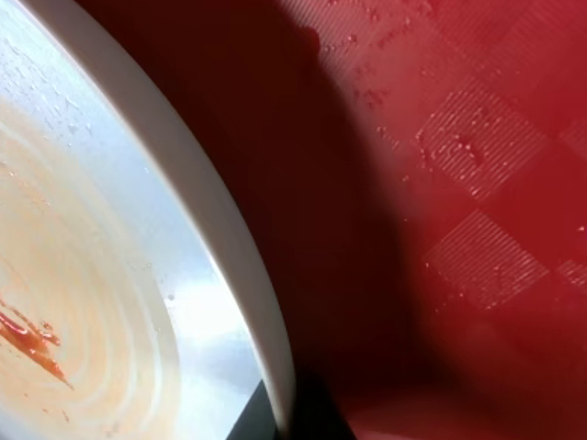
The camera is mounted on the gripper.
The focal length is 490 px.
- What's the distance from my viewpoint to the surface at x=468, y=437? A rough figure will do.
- 8 centimeters
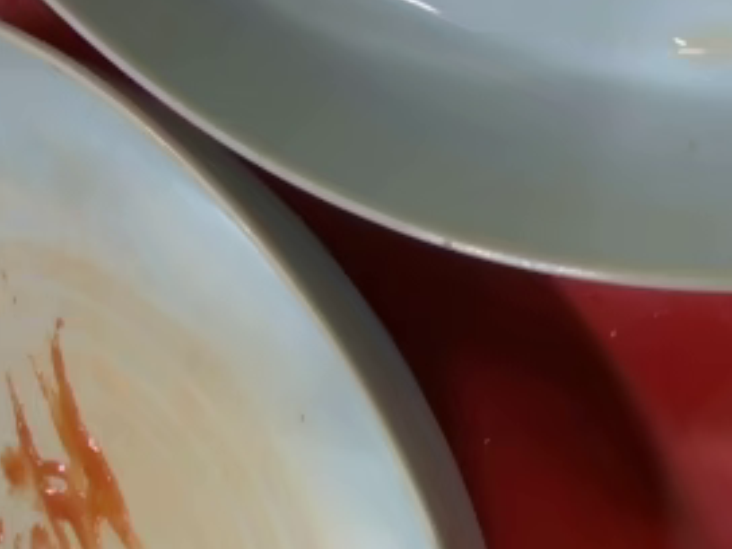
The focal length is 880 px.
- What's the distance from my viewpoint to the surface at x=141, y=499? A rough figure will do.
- 15 centimeters
